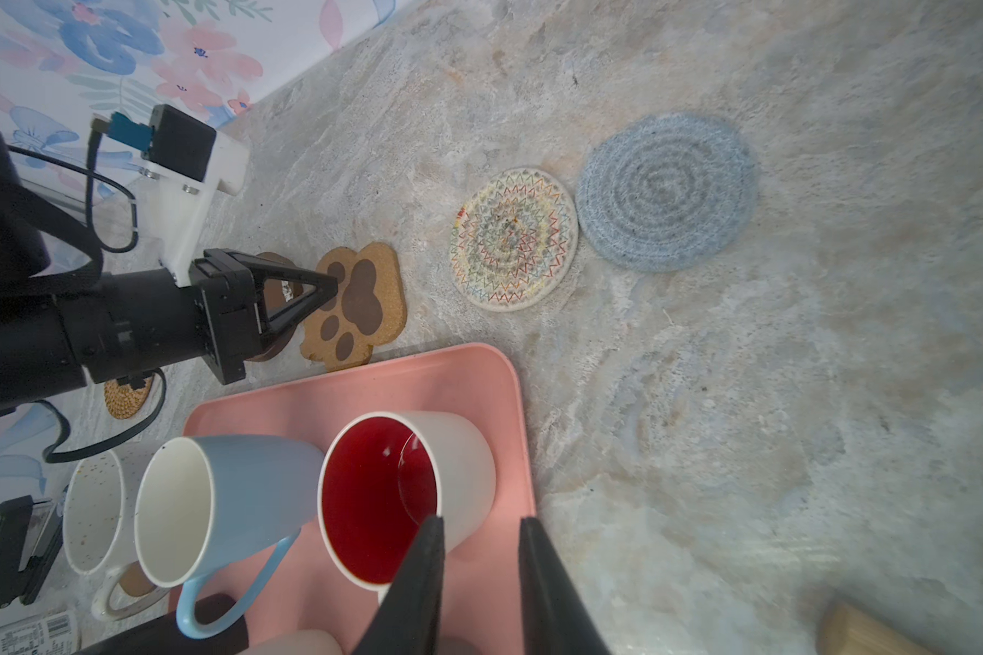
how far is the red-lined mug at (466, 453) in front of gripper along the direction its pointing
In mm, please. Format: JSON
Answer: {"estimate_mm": 105}
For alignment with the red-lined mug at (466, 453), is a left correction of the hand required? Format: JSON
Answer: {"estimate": true}
